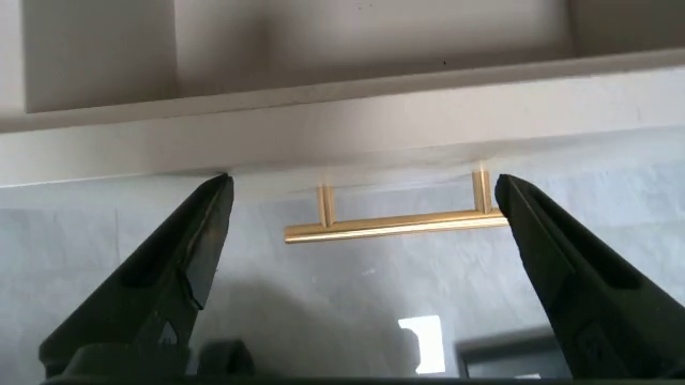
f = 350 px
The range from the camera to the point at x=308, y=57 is 30.3 cm.
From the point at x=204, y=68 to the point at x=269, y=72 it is 5.4 cm.
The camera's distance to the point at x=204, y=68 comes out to 29.6 cm.
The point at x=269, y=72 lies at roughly 30.3 cm from the camera.
